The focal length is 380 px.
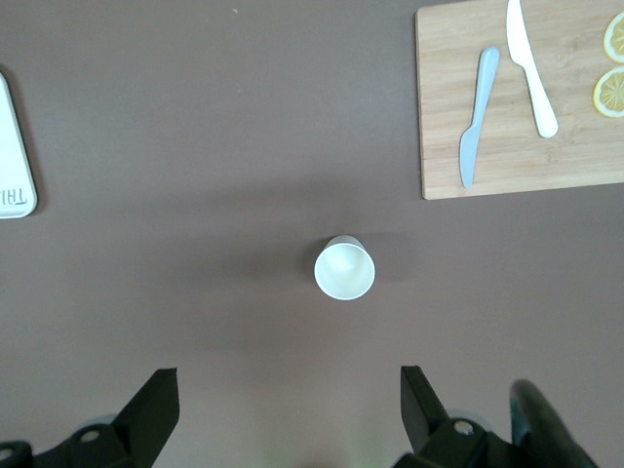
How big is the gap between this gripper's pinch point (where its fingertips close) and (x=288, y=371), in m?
0.479

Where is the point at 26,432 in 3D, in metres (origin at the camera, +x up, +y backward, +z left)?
(-0.358, -0.681, 0.522)

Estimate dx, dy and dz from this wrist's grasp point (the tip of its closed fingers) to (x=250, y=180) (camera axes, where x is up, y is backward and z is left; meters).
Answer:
(0.138, -0.378, 0.081)

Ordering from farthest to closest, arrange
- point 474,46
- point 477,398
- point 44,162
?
point 477,398 > point 44,162 > point 474,46

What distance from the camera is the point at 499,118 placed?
487 mm

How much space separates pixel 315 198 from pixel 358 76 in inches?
6.81

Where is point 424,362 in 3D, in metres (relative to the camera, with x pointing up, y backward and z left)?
(-0.200, -0.592, -0.174)

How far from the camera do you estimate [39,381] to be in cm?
65.3

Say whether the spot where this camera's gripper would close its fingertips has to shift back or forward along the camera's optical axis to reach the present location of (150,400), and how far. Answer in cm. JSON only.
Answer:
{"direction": "back", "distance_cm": 4.0}

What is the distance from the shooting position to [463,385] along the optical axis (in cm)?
59.7

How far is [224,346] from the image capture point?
61.0cm

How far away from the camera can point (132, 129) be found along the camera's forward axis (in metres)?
0.536

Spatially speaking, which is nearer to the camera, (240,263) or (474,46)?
(474,46)

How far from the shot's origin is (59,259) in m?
0.594

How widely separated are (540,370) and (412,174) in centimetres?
36.9

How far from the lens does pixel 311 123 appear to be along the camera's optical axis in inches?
20.35

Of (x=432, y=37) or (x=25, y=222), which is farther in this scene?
(x=25, y=222)

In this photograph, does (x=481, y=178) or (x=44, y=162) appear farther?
(x=44, y=162)

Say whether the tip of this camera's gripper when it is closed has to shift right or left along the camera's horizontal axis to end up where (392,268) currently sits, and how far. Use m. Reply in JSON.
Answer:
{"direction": "right", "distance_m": 0.127}

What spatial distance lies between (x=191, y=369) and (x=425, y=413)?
23.12 inches

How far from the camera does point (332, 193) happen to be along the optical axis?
1.766 ft

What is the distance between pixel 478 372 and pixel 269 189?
431mm

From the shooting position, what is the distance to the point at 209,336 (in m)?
0.608

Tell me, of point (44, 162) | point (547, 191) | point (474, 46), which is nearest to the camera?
point (474, 46)

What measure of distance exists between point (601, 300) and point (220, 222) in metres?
0.571

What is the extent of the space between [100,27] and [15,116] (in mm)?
183

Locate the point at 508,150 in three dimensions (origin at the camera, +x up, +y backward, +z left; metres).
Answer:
(0.112, -0.496, -0.257)
